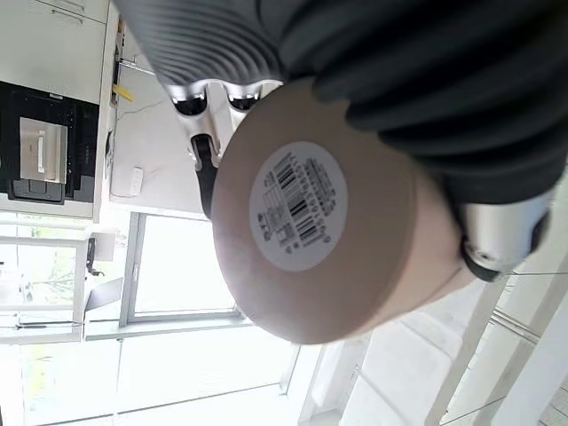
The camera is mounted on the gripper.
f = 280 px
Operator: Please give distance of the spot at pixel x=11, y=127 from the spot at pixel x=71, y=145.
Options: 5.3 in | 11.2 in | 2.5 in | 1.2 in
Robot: 11.2 in
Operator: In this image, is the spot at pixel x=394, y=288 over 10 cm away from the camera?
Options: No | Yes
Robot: No
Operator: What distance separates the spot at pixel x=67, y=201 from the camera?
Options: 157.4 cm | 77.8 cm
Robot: 157.4 cm
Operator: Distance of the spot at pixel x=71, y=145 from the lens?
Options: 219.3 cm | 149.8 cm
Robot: 149.8 cm
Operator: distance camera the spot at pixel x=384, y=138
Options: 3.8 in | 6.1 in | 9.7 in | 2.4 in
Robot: 2.4 in
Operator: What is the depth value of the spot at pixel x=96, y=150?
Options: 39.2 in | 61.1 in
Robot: 61.1 in
